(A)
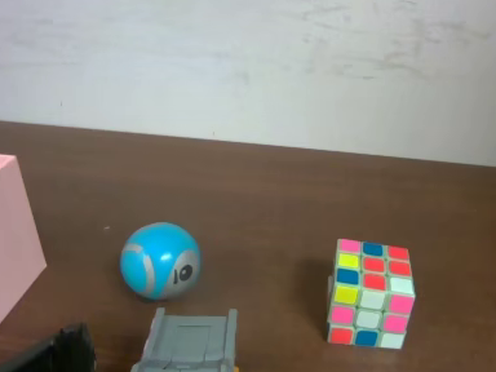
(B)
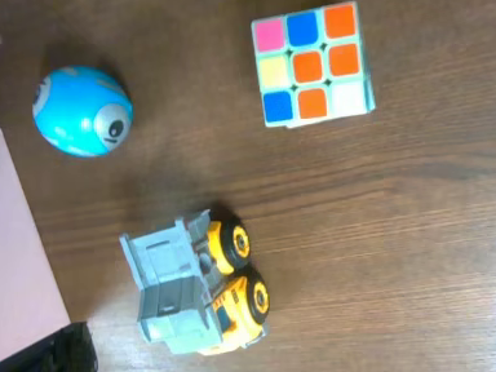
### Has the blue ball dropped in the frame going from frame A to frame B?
no

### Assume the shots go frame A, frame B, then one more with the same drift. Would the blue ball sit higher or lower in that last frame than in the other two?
higher

